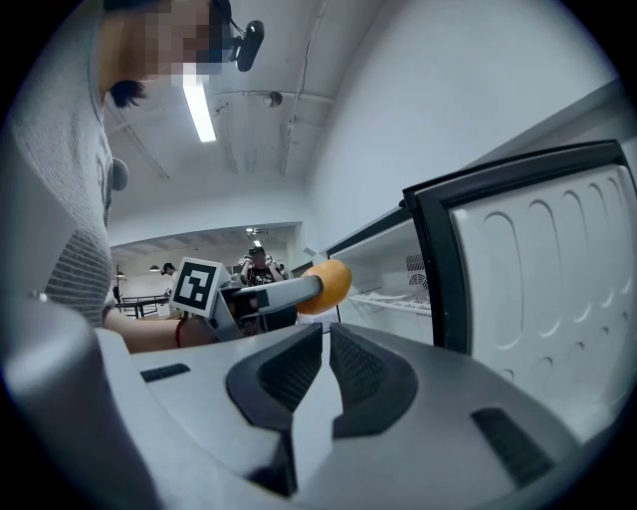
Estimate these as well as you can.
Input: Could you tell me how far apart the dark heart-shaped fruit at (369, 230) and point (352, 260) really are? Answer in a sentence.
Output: I don't see the dark heart-shaped fruit anywhere in the frame.
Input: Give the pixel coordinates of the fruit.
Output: (327, 286)
